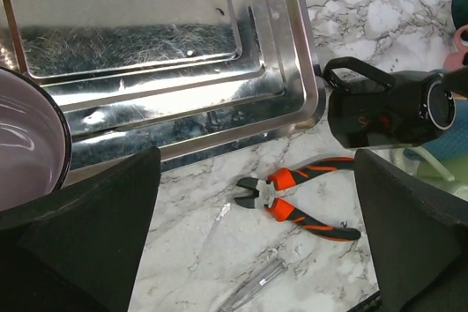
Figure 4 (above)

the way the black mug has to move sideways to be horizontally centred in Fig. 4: left.
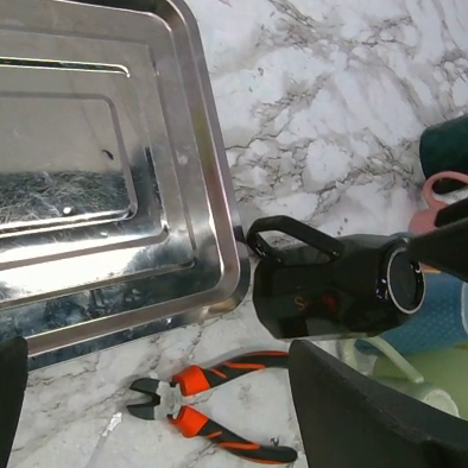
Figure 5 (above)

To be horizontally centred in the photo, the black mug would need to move left.
